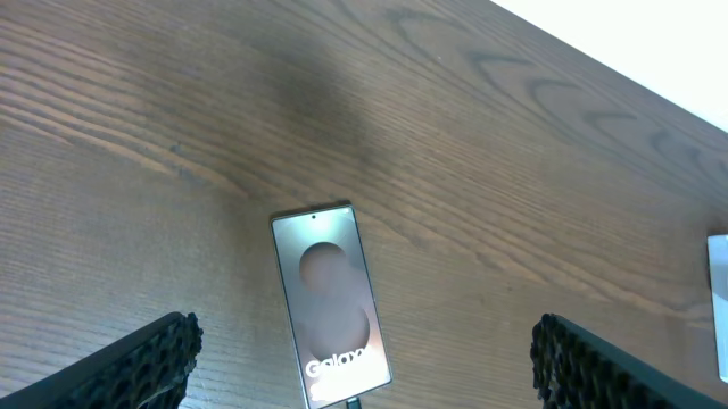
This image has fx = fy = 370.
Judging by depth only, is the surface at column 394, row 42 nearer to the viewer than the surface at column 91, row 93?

no

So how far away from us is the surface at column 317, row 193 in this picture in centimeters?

34.4 cm

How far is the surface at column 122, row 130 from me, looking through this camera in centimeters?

29.5 cm

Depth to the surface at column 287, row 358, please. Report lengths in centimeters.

30.5 cm

